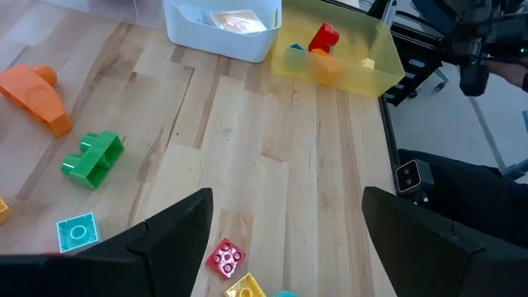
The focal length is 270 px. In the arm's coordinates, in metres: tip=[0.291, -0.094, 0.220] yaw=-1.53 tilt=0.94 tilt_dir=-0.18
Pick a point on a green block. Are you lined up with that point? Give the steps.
Green block: pixel (87, 166)
Spot straight below the gripper: (218, 271)
Offset right in the picture ≈ -0.156 m
Offset up in the picture ≈ 0.097 m
Picture right, in the arm's axes = (cos(yaw), sin(yaw)) = (cos(-1.53), sin(-1.53)) = (0.041, -0.999)
Picture up, in the arm's axes = (-sin(yaw), cos(yaw)) = (0.999, 0.041)
Move = offset right × picture right + offset up × picture up = -0.156 × (0.041, -0.999) + 0.097 × (0.999, 0.041) = (0.091, 0.160) m
Goal = tip + move = (0.291, -0.094) + (0.091, 0.160) = (0.382, 0.066) m
Length of the move = √(0.091² + 0.160²) = 0.184 m
Lined up (within 0.02 m)? 0.184 ≥ 0.02, so no
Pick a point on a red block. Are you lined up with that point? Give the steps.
Red block: pixel (226, 258)
Spot straight below the gripper: (218, 271)
Offset right in the picture ≈ 0.008 m
Offset up in the picture ≈ 0.014 m
Picture right, in the arm's axes = (cos(yaw), sin(yaw)) = (cos(-1.53), sin(-1.53)) = (0.041, -0.999)
Picture up, in the arm's axes = (-sin(yaw), cos(yaw)) = (0.999, 0.041)
Move = offset right × picture right + offset up × picture up = 0.008 × (0.041, -0.999) + 0.014 × (0.999, 0.041) = (0.014, -0.007) m
Goal = tip + move = (0.291, -0.094) + (0.014, -0.007) = (0.305, -0.101) m
Length of the move = √(0.014² + (-0.007)²) = 0.016 m
Lined up (within 0.02 m)? 0.016 < 0.02, so yes
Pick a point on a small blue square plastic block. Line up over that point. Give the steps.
Small blue square plastic block: pixel (77, 233)
Spot straight below the gripper: (218, 271)
Offset right in the picture ≈ -0.144 m
Offset up in the picture ≈ 0.028 m
Picture right, in the arm's axes = (cos(yaw), sin(yaw)) = (cos(-1.53), sin(-1.53)) = (0.041, -0.999)
Picture up, in the arm's axes = (-sin(yaw), cos(yaw)) = (0.999, 0.041)
Move = offset right × picture right + offset up × picture up = -0.144 × (0.041, -0.999) + 0.028 × (0.999, 0.041) = (0.022, 0.145) m
Goal = tip + move = (0.291, -0.094) + (0.022, 0.145) = (0.313, 0.051) m
Length of the move = √(0.022² + 0.145²) = 0.147 m
Already lined up (within 0.02 m)? 0.147 ≥ 0.02, so no
